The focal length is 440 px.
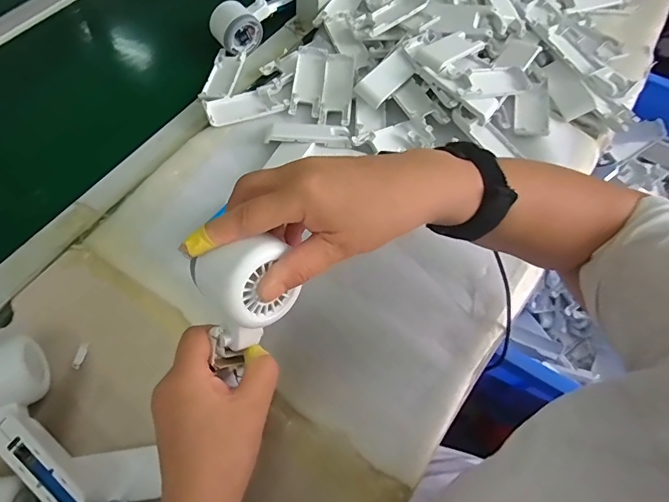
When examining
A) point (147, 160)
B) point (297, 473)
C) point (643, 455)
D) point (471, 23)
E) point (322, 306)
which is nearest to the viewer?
point (643, 455)

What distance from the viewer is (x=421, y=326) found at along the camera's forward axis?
1.484ft

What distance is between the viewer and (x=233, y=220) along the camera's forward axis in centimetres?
26.1

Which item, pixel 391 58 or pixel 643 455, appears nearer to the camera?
pixel 643 455

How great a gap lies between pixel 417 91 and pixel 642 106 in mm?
399

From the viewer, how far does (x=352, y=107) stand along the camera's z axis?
1.820ft

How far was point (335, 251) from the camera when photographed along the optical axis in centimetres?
26.8

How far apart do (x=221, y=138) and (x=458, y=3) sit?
0.37 metres

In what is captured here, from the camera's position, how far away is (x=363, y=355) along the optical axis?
435 millimetres

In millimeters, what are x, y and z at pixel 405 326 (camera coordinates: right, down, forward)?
(67, 72, 450)

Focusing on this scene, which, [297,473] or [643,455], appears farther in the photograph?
[297,473]

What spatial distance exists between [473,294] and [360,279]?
119mm

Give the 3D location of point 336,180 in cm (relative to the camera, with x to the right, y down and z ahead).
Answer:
(0.0, -4.1, 25.5)

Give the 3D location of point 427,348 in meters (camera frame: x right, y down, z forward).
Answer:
(0.086, 0.092, 0.444)

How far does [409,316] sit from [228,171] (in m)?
0.26

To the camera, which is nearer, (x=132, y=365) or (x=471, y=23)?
(x=132, y=365)

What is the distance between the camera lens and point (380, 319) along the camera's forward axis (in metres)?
0.45

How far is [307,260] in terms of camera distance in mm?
265

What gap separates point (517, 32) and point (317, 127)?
0.30 metres

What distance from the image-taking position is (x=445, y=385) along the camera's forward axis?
16.99 inches

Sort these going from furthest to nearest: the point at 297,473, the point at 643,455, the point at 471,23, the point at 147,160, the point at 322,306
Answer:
the point at 471,23, the point at 147,160, the point at 322,306, the point at 297,473, the point at 643,455

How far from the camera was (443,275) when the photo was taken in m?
0.48

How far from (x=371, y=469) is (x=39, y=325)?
339mm
